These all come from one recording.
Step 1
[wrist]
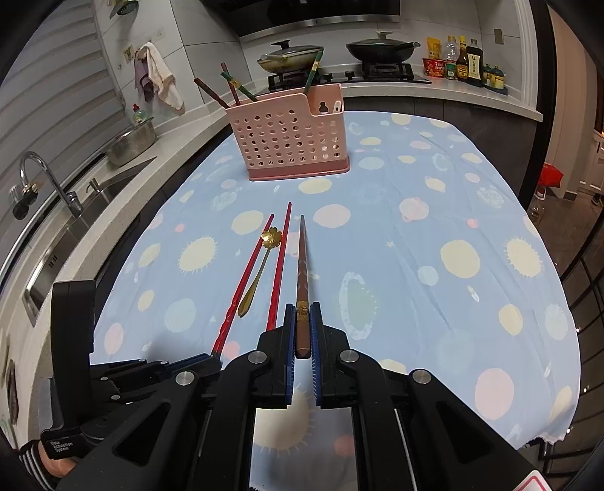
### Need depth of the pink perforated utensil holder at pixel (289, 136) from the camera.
13.1 inches

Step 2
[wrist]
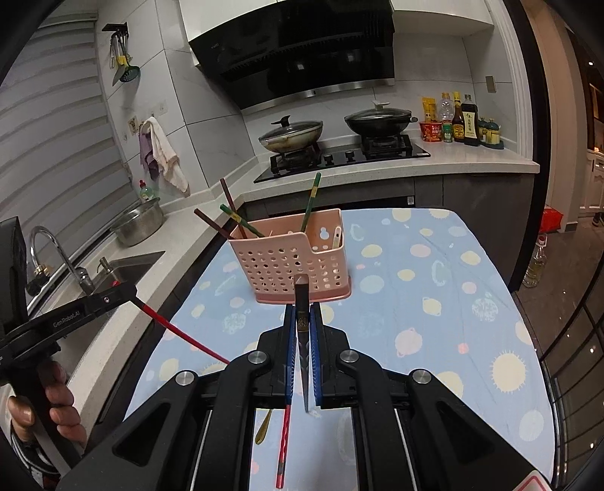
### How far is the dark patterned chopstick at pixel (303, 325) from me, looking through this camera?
4.7 inches

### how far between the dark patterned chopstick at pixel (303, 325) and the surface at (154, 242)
32.7 inches

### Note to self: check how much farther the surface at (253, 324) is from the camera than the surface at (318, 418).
6.3 inches

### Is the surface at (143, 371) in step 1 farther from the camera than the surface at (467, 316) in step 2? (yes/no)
no

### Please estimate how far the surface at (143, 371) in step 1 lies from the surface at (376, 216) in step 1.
12.2 inches

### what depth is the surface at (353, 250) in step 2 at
20.2 inches

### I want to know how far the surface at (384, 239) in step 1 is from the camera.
10.3 inches

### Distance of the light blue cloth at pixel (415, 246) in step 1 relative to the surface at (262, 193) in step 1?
9.9 inches

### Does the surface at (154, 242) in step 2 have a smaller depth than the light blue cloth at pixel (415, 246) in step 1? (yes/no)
no

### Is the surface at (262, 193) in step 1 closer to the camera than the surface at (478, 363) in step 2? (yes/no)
no

